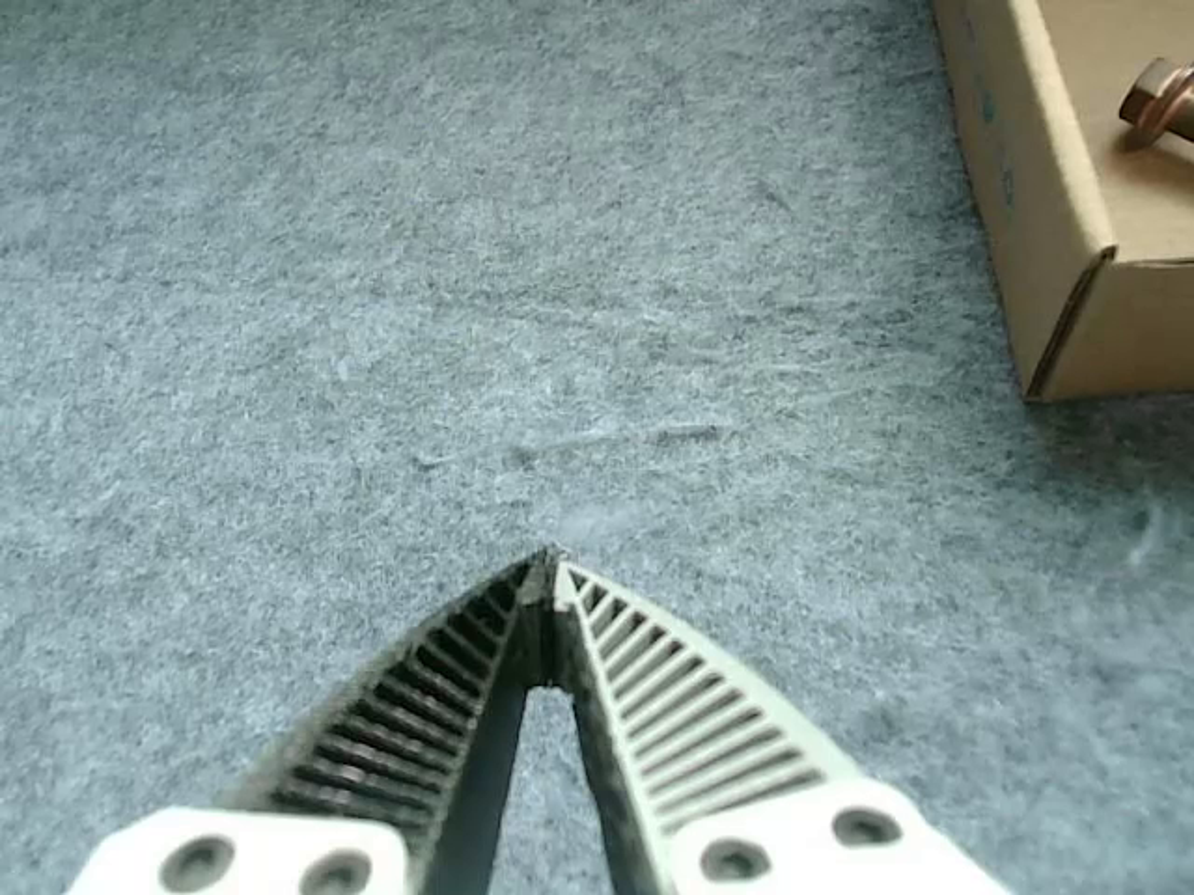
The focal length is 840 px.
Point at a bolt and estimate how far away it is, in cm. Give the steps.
Position in the image: (1159, 103)
Opposite edges: (1156, 60), (1156, 140)
Apparent size = 140 − 60 = 80 px
Real size ≈ 1.7 cm
Distance = focal length × real size / apparent size = 840 × 1.7 / 80 = 17.9 cm
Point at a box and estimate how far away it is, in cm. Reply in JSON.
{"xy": [1088, 215], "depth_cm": 14.0}
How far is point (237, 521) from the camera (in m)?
0.218
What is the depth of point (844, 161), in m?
0.221
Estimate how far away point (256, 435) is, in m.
0.229
